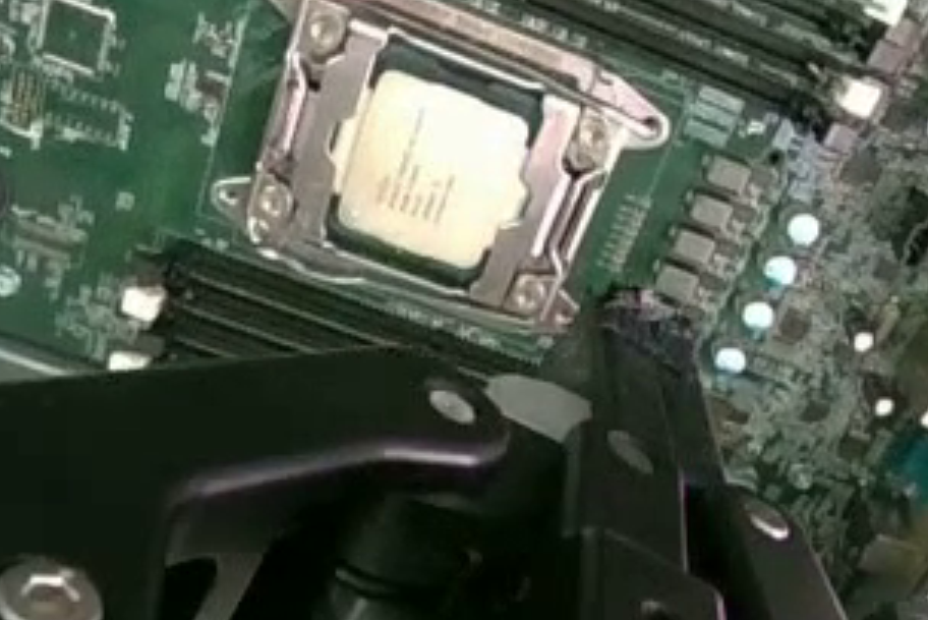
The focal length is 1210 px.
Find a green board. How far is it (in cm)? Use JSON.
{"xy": [114, 74], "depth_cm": 29.8}
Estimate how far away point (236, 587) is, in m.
0.099
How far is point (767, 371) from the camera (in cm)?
33.4
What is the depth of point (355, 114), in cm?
29.5
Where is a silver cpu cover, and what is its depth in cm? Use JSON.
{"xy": [441, 151], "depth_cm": 29.7}
